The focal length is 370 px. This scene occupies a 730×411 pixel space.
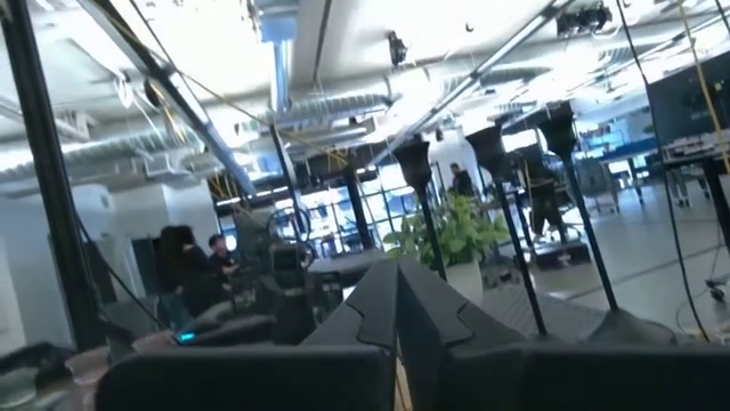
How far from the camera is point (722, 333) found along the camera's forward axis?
6.656ft

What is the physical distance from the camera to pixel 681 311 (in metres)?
2.400

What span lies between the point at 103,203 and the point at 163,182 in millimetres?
726

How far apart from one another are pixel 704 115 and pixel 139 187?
5524mm

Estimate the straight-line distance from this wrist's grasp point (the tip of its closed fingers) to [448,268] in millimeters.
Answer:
354

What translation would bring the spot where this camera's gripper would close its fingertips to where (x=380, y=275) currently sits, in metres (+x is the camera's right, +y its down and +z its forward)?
(-0.006, -0.002, -0.021)

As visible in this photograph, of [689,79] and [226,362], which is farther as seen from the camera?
[689,79]

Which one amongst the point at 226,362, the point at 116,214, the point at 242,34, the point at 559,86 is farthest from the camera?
the point at 559,86

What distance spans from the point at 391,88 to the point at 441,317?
15.430 ft

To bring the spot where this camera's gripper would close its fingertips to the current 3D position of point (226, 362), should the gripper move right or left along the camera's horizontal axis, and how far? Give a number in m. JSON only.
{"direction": "left", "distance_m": 0.023}

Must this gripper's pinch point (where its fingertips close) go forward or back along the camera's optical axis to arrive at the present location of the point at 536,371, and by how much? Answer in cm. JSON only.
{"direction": "back", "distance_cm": 7.2}

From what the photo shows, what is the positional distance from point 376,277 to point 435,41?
14.678 feet

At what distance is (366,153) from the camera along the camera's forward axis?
5.410m

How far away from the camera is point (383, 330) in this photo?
0.063 m

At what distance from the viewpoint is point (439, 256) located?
434 mm

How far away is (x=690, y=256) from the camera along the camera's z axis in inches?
128.59

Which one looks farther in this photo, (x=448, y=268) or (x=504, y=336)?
(x=448, y=268)

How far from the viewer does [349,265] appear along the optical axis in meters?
1.243

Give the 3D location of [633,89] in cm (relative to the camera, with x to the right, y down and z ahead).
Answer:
(362.6, -157.1, 486.4)

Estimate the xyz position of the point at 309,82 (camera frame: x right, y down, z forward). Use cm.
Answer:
(-59.2, -142.2, 420.1)

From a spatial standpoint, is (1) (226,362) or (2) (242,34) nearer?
(1) (226,362)

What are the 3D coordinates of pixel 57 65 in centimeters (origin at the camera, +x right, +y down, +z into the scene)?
(-251.6, -117.4, 302.4)

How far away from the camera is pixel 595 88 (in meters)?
5.089

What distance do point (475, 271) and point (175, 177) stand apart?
512.5 cm

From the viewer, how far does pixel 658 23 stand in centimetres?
474.3

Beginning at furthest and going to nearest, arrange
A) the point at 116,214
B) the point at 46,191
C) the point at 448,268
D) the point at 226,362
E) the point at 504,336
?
the point at 116,214 > the point at 46,191 > the point at 448,268 > the point at 504,336 > the point at 226,362

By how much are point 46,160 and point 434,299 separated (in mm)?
836
